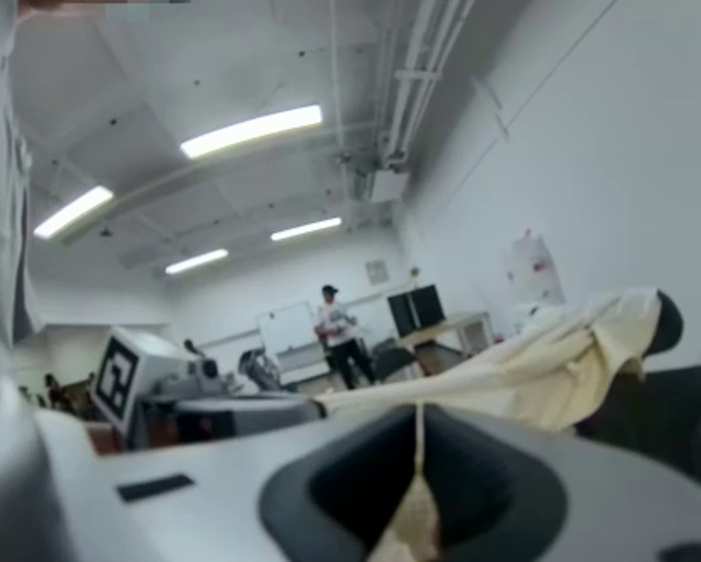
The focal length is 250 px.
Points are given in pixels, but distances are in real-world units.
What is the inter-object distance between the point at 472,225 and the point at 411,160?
6.447 feet

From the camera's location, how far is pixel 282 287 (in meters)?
5.569

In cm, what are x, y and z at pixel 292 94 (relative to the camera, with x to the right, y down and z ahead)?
(-77.0, -211.5, 258.5)

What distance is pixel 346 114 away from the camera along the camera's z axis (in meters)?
3.023

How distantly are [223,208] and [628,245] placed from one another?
17.276 feet

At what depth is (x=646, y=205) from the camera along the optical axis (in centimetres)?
60.6

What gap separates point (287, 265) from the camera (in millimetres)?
5614

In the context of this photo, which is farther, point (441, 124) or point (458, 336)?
point (458, 336)

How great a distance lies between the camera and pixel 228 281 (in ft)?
18.400

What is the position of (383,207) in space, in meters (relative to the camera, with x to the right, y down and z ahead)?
(0.657, -1.575, 5.209)

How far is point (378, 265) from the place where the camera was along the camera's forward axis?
5.581 metres

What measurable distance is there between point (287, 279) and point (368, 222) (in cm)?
218.0

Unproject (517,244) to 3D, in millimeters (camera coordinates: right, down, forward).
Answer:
(1140, -264, 1469)

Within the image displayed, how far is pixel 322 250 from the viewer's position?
18.505 ft

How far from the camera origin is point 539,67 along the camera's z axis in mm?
952

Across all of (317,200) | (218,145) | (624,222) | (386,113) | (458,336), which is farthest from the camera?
(317,200)

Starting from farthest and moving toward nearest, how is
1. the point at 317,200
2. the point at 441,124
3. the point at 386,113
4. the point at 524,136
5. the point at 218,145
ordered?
the point at 317,200, the point at 386,113, the point at 441,124, the point at 218,145, the point at 524,136

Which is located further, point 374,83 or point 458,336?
point 458,336

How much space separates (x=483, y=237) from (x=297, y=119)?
2.049m

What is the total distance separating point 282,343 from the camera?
18.328 feet

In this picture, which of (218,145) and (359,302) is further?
(359,302)

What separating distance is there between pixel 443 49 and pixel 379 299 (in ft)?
15.267

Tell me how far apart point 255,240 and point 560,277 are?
17.678 ft
